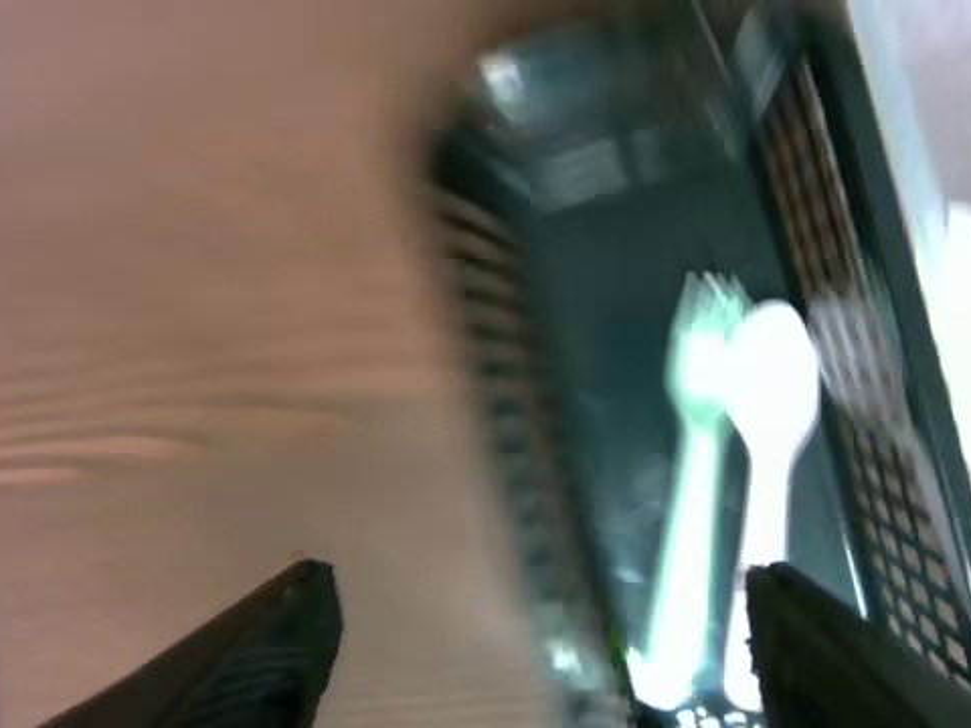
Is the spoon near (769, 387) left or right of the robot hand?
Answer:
right
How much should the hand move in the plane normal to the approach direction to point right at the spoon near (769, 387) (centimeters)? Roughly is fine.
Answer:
right by 9 and down by 5
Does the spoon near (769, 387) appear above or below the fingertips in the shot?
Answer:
above
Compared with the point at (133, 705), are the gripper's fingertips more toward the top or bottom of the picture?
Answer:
top
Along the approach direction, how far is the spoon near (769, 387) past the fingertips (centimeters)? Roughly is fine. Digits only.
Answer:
16
